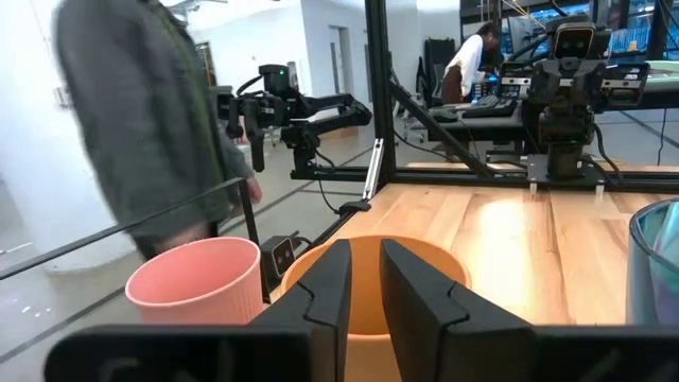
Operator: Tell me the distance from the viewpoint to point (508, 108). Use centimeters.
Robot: 129.6 cm
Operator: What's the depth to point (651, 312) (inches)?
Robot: 3.5 in
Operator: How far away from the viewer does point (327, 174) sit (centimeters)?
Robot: 94.1 cm
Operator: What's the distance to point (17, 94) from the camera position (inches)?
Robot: 82.2 in
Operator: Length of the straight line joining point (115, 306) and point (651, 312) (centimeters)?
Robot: 231.1 cm
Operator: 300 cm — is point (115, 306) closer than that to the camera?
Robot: yes
